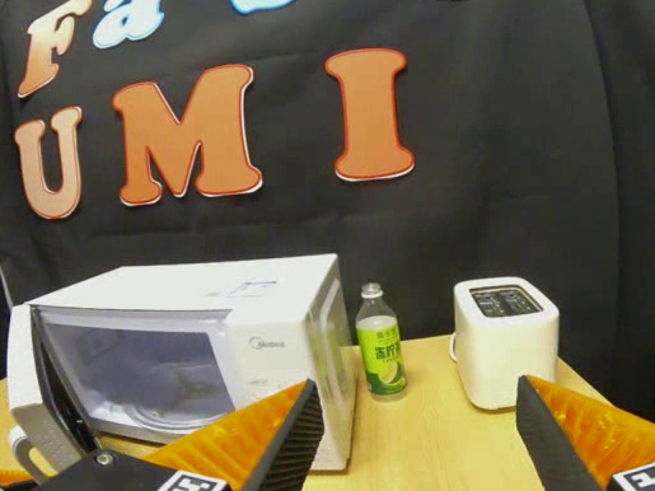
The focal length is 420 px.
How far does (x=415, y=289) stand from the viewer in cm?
88.0

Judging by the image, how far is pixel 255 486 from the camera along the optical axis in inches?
3.50

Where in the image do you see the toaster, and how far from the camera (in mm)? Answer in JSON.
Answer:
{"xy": [504, 336], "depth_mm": 465}

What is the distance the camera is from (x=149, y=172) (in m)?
0.892

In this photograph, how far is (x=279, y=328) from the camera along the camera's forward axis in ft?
1.283

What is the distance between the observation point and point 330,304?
0.511m

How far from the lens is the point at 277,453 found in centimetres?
10.9

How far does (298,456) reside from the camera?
123 millimetres

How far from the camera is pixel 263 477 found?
0.094 meters

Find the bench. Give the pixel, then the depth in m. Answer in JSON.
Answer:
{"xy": [422, 490], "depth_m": 0.366}

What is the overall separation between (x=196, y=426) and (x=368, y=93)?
773 millimetres

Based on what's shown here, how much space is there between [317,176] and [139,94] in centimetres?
50.7

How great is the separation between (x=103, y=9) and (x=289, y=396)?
122.7 cm

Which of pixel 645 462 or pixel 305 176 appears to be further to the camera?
pixel 305 176

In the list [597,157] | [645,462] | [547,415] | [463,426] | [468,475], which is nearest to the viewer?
[645,462]

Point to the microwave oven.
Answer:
(205, 336)

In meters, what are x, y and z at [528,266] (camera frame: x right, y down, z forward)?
(0.443, 0.061, 0.829)

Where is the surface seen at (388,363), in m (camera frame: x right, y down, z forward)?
(0.083, 0.199, 0.577)

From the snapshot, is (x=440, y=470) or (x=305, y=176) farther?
(x=305, y=176)

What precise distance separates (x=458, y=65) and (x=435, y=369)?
0.721 m
